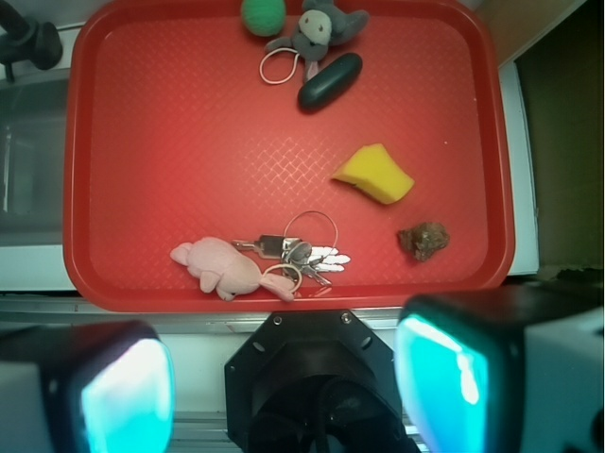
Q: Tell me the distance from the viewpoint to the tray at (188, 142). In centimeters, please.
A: 30.0 centimeters
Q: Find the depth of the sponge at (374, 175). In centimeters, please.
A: 28.1 centimeters
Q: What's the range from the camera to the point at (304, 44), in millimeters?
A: 287 millimeters
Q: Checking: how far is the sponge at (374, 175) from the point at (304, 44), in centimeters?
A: 14.0 centimeters
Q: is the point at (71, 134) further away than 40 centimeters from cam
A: nope
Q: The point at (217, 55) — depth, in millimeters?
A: 305 millimeters
